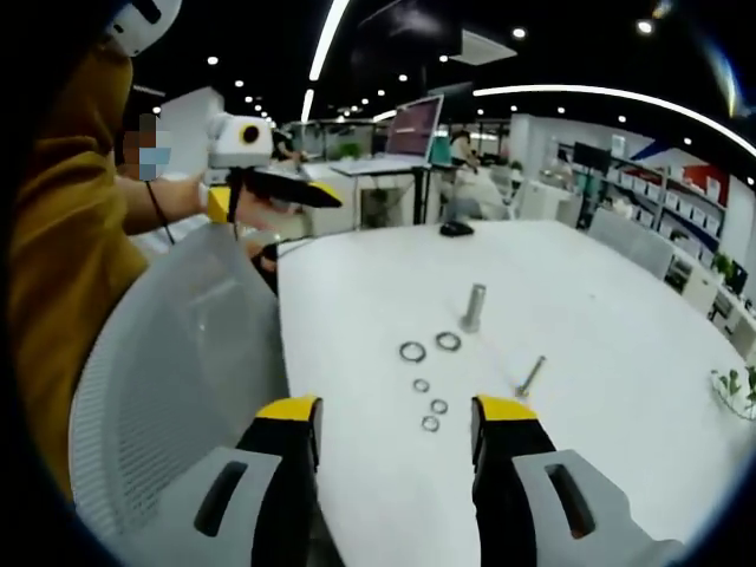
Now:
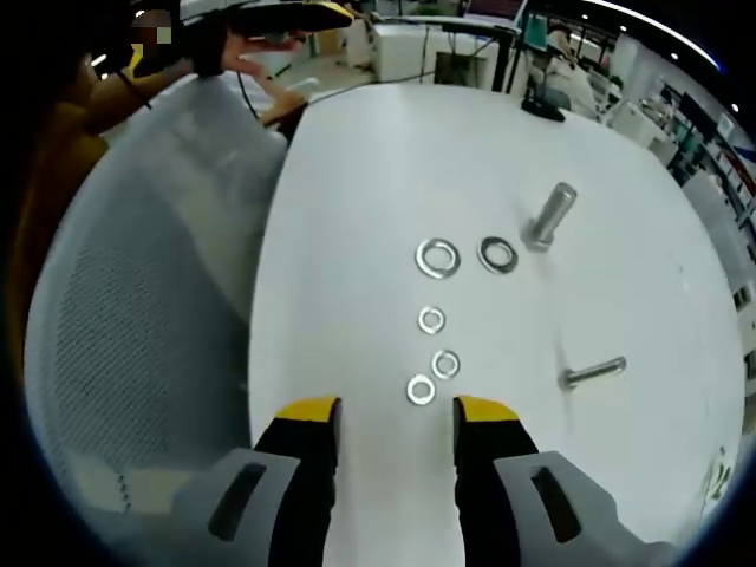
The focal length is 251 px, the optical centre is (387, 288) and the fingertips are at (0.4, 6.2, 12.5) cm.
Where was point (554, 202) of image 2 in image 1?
[473, 298]
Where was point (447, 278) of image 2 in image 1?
[420, 362]
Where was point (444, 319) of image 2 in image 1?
[428, 384]
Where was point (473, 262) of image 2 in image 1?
[433, 349]
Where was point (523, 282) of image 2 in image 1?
[469, 352]
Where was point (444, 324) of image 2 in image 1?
[429, 386]
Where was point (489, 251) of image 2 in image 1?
[441, 340]
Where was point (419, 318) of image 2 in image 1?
[412, 387]
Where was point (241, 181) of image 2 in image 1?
[255, 316]
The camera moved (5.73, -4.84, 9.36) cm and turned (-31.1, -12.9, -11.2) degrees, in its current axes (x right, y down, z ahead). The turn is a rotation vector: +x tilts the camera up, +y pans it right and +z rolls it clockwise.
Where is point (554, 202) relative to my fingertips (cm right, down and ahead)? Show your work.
In image 1: (473, 298)
Lens distortion: too large to triangulate
Depth by eye ≈ 15.2 cm
Right of the camera ≈ 12.7 cm
Down from the camera ≈ -6.6 cm
Offset = (right, down, depth) - fingertips = (12.7, -6.6, 15.2) - (0.4, 6.2, 12.5) = (12.3, -12.8, 2.7) cm
Between the fingers? no
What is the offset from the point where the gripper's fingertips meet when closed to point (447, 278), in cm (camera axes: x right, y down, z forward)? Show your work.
In image 1: (420, 362)
Lens distortion: too large to triangulate
Depth by eye ≈ 18.3 cm
Right of the camera = (x - centre x) · depth / focal length = (447 - 387) · 18.3 / 251 = 4.4 cm
Down from the camera = (y - centre y) · depth / focal length = (278 - 288) · 18.3 / 251 = -0.7 cm
Offset = (right, down, depth) - fingertips = (4.4, -0.7, 18.3) - (0.4, 6.2, 12.5) = (4.0, -6.9, 5.8) cm
Between the fingers? no
